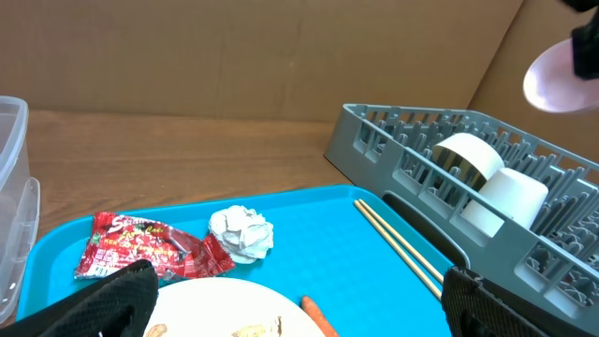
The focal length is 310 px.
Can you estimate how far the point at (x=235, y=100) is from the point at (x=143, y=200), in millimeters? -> Approximately 321 mm.
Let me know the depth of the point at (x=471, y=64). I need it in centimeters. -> About 87.3 cm.
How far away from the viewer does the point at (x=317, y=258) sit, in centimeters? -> Around 34.6 cm.
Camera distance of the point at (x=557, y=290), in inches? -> The camera is 11.9 in from the point at (x=557, y=290).
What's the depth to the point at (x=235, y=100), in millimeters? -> 624 mm.
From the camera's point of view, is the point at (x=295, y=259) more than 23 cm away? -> yes
